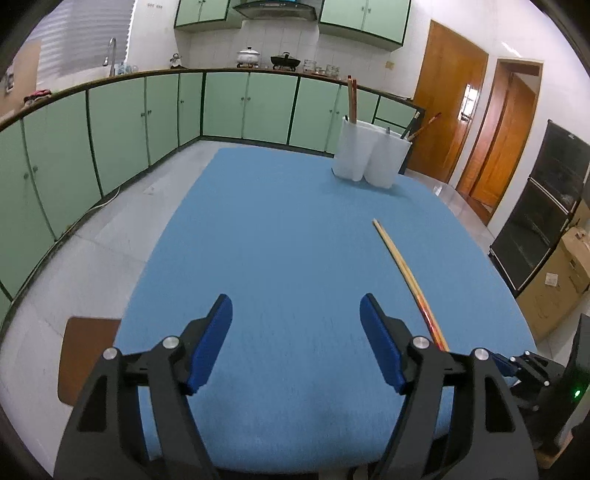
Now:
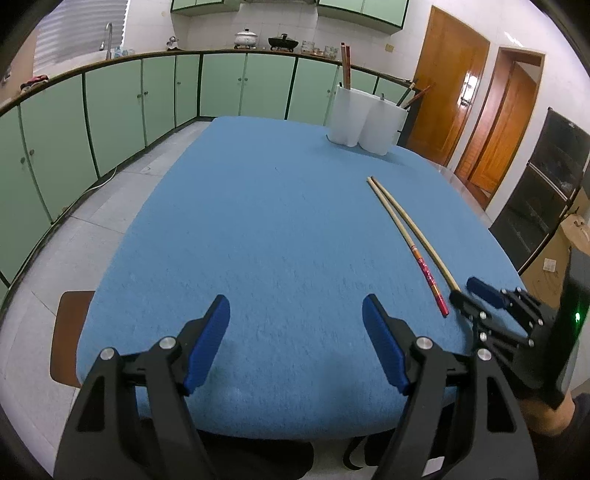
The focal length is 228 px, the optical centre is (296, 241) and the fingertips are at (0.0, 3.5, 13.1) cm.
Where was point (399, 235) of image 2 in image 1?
[401, 277]
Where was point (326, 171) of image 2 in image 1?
[332, 214]
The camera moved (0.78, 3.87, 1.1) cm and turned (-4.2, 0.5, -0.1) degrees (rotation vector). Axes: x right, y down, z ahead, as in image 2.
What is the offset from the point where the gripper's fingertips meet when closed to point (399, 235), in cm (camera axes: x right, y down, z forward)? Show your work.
In image 1: (401, 277)
Lens distortion: too large to triangulate
Depth by eye ≈ 25.1 cm
Right of the camera ≈ 12.2 cm
Down from the camera ≈ -0.8 cm
Offset = (right, down, depth) - fingertips = (12.2, -0.8, 25.1) - (0.0, 3.5, 13.1) = (12.2, -4.3, 12.0) cm
Would closing now pinch that exact spot? no
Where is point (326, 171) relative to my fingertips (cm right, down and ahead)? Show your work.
In image 1: (332, 214)
Lens distortion: too large to triangulate
Depth by eye ≈ 33.1 cm
Right of the camera ≈ 4.5 cm
Down from the camera ≈ -10.7 cm
Offset = (right, down, depth) - fingertips = (4.5, -10.7, 33.1) - (0.0, 3.5, 13.1) = (4.5, -14.2, 20.0) cm
Would closing now pinch that exact spot? no
